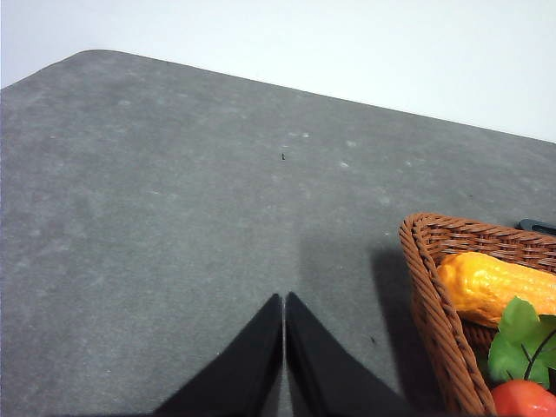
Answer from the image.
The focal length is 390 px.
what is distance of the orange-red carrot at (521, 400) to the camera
About 19.6 cm.
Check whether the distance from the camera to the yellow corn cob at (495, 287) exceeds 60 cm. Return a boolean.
False
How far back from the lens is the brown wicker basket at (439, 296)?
About 22.5 cm.
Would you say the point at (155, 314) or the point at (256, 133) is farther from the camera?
The point at (256, 133).
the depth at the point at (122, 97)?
About 53.5 cm.
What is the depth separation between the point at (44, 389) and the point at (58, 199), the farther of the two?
About 13.0 cm.
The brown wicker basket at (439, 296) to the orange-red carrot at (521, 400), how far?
About 6.2 cm.
